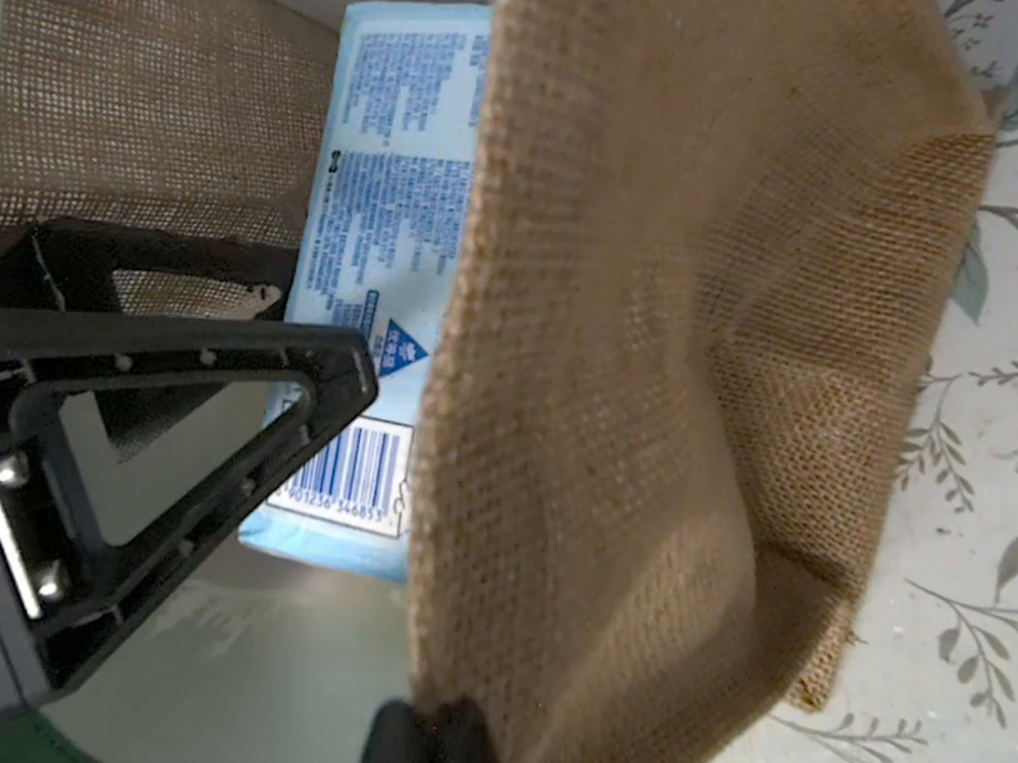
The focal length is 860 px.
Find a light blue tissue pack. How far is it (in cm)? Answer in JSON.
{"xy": [393, 147], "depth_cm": 22.4}
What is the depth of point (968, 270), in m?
0.267
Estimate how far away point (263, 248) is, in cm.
25.1
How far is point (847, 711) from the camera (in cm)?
25.9
